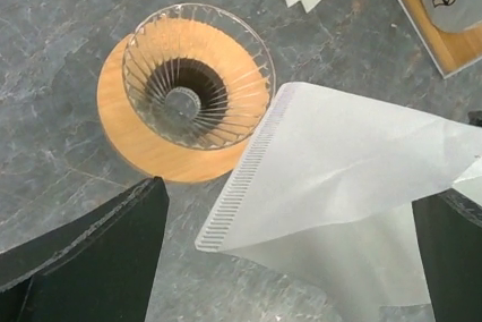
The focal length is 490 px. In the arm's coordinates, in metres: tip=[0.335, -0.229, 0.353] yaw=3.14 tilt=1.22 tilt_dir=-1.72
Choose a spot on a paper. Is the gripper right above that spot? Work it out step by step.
Paper: at (349, 154)
Going straight down, the gripper lands at: (289, 185)
Offset right in the image ~ 0.016 m
Offset up in the image ~ 0.009 m
Image right, in the arm's axes = (cos(yaw), sin(yaw)) = (cos(3.14), sin(3.14)) = (-1.000, 0.002)
Image up, in the arm's axes = (-sin(yaw), cos(yaw)) = (-0.002, -1.000)
Move = offset right * image right + offset up * image up = 0.016 * (-1.000, 0.002) + 0.009 * (-0.002, -1.000) = (-0.016, -0.009) m
New position = tip + move = (0.335, -0.229) + (-0.016, -0.009) = (0.319, -0.238) m
Length of the move = sqrt((-0.016)**2 + (-0.009)**2) = 0.018 m
Lined up (within 0.02 m)? 0.018 < 0.02, so yes
